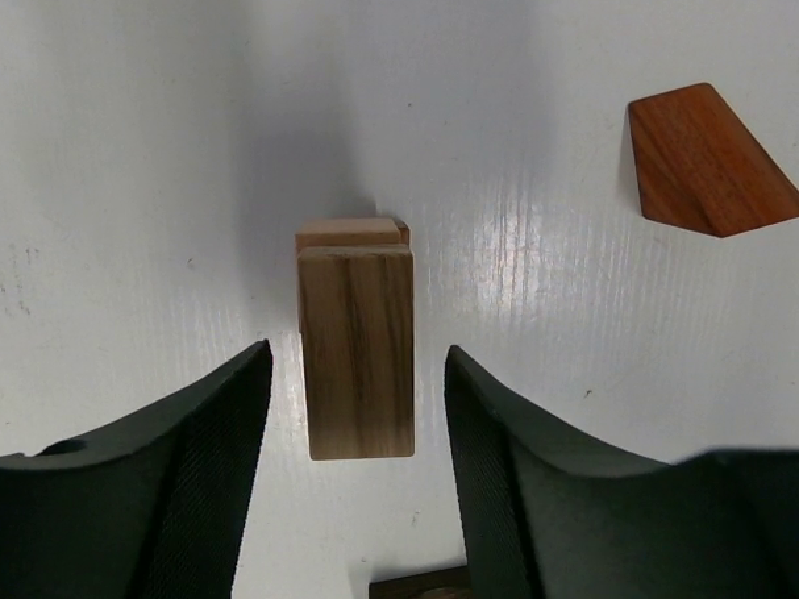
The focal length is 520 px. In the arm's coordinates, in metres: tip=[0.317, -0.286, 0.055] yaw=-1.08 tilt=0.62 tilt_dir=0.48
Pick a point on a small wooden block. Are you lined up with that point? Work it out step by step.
Small wooden block: pixel (356, 288)
Where the gripper would land if lowered vertically: (355, 352)
Error right in the image ≈ 0.001 m
Error up in the image ≈ 0.023 m
Image right, in the arm's axes = (cos(yaw), sin(yaw)) = (cos(-1.08), sin(-1.08)) = (0.471, -0.882)
Image up, in the arm's axes = (-sin(yaw), cos(yaw)) = (0.882, 0.471)
Move = error right × image right + error up × image up = 0.001 × (0.471, -0.882) + 0.023 × (0.882, 0.471) = (0.021, 0.010) m
Target = tip + move = (0.317, -0.286) + (0.021, 0.010) = (0.338, -0.276) m
Length of the move = √(0.021² + 0.010²) = 0.023 m
Lined up (within 0.02 m)? 0.023 ≥ 0.02, so no
